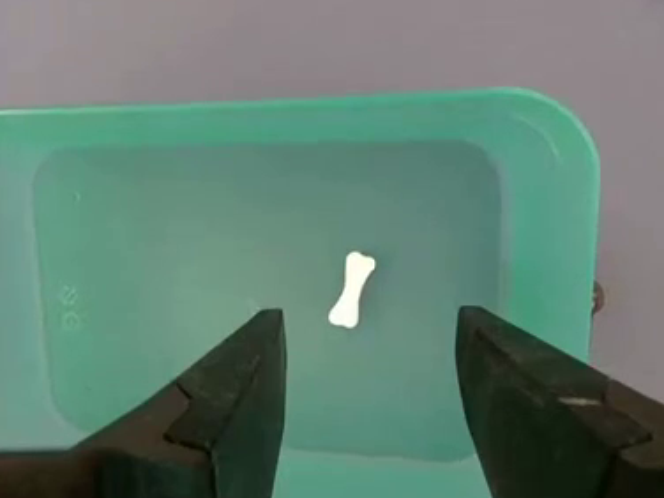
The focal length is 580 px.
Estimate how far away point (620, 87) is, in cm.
16.8
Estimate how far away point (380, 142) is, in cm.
18.6
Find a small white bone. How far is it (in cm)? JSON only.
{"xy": [359, 264], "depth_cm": 19.1}
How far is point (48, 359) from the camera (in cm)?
22.1
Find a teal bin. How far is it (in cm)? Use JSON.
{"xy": [67, 239], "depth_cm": 21.3}
